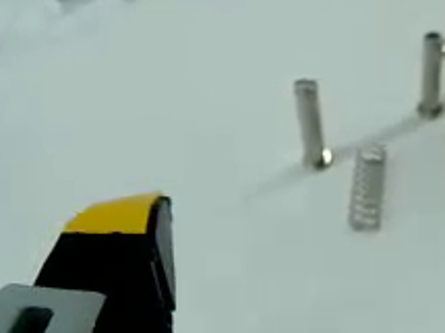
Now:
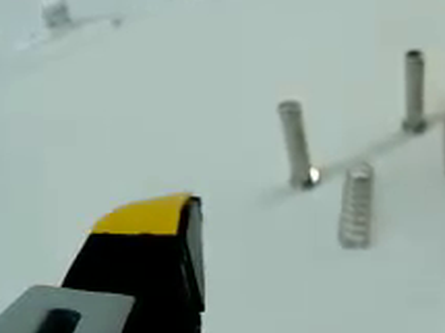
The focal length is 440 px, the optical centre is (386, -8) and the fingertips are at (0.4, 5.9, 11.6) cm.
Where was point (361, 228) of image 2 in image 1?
[372, 211]
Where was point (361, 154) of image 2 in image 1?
[374, 136]
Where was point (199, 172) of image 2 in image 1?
[205, 155]
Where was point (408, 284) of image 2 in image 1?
[420, 270]
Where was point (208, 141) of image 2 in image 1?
[217, 120]
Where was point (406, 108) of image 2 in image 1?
[422, 91]
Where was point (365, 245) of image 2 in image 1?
[376, 228]
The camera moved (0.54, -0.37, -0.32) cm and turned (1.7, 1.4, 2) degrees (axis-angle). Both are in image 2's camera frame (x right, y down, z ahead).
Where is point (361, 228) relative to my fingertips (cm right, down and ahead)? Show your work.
In image 1: (372, 211)
Lens distortion: too large to triangulate
Depth ≈ 20.8 cm
Right of the camera ≈ -1.3 cm
Down from the camera ≈ 12.4 cm
Offset = (right, down, depth) - fingertips = (-1.3, 12.4, 20.8) - (0.4, 5.9, 11.6) = (-1.7, 6.5, 9.2) cm
Would closing now pinch that exact spot? no
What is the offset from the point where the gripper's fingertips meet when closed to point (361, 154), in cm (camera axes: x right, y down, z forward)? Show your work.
In image 1: (374, 136)
Lens distortion: small
Without the rotation = (374, 136) rotated by (-1.7, -1.4, -2) degrees = (368, 151)
Parallax in x = 368 - 361 = 7 px, too small to triangulate
Depth ≈ 26.4 cm
Right of the camera ≈ -1.6 cm
Down from the camera ≈ 10.2 cm
Offset = (right, down, depth) - fingertips = (-1.6, 10.2, 26.4) - (0.4, 5.9, 11.6) = (-2.0, 4.3, 14.8) cm
Would closing now pinch that exact spot? no
